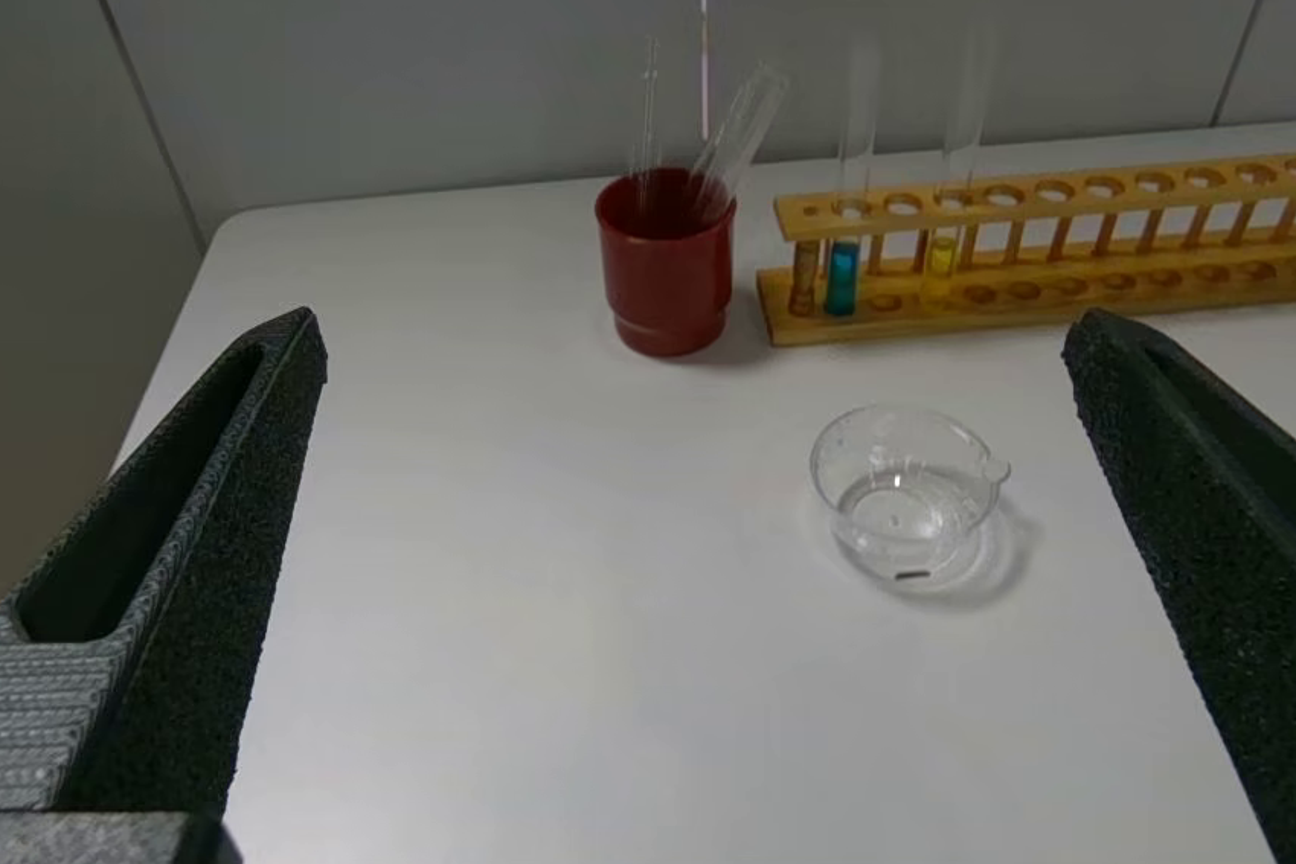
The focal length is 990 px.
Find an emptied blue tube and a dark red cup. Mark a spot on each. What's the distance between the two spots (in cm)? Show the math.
Emptied blue tube: pixel (839, 300), depth ≈ 58.6 cm
Dark red cup: pixel (664, 247), depth ≈ 53.7 cm
Difference in the image plane ≈ 10.9 cm
Depth difference = 58.6 − 53.7 = 4.9 cm
Distance = √(difference in the image plane² + depth difference²) = √(10.9² + 4.9²) = 12.0 cm
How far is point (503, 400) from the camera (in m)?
0.575
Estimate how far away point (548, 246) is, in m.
0.687
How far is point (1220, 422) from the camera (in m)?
0.098
